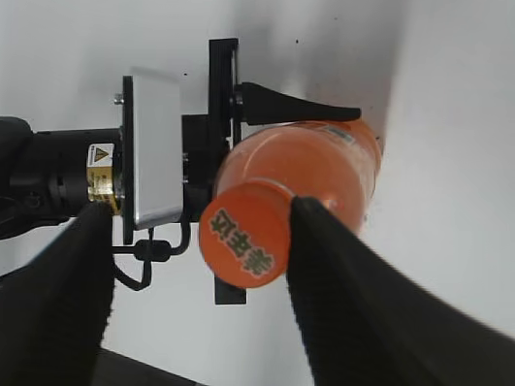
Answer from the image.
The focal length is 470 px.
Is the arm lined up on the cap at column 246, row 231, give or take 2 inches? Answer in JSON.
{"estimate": true}
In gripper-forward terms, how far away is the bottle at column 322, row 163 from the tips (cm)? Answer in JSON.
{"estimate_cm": 5.3}
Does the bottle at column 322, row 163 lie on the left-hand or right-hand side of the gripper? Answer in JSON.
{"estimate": "right"}
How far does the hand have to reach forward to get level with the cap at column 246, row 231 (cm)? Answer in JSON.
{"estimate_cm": 1.7}
